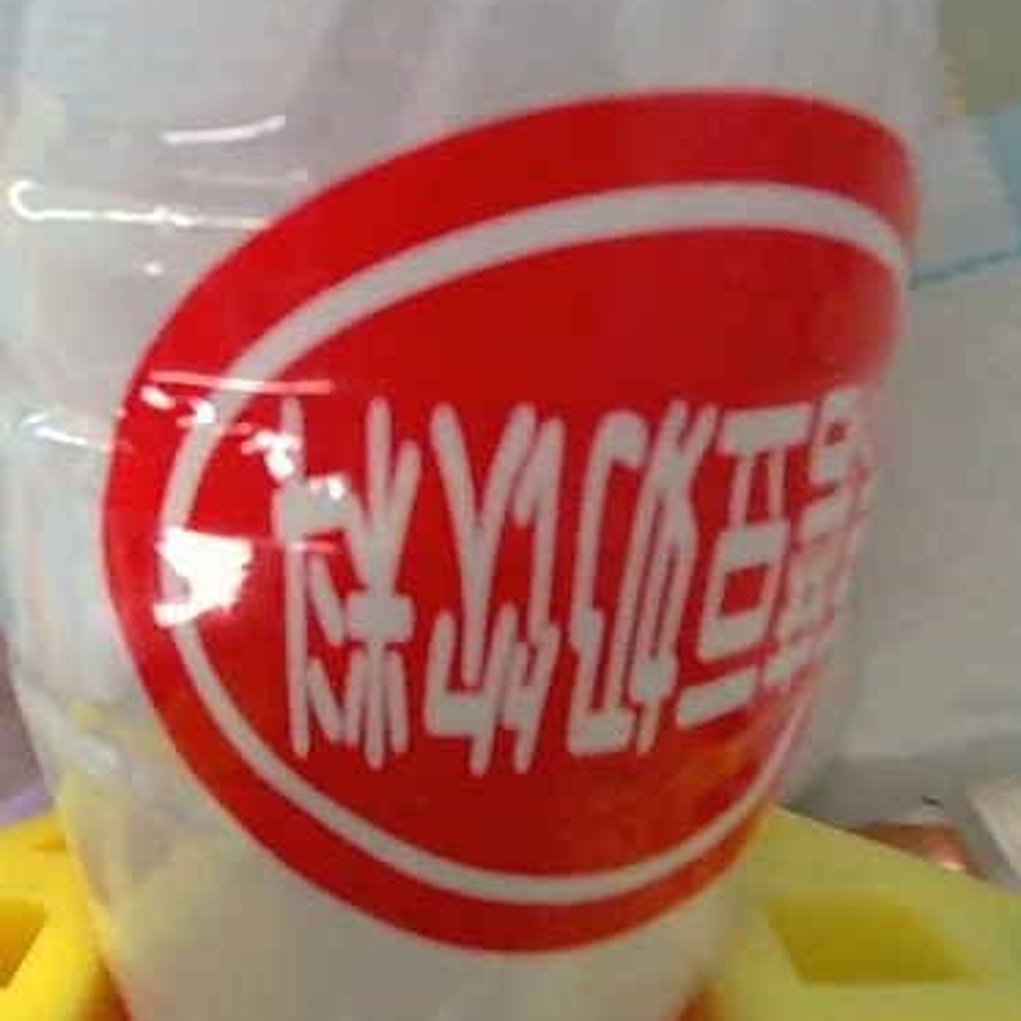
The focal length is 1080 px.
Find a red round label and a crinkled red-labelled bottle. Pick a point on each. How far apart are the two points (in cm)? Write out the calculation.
Red round label: at (489, 492), depth ≈ 5.2 cm
Crinkled red-labelled bottle: at (435, 146), depth ≈ 5.1 cm
Gap across the image ≈ 1.7 cm
Depth gap = 5.2 − 5.1 = 0.1 cm
Straight-line distance = √(gap across the image² + depth gap²) = √(1.7² + 0.1²) = 1.7 cm
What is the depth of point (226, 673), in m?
0.054
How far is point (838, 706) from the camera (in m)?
0.431
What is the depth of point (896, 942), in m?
0.069
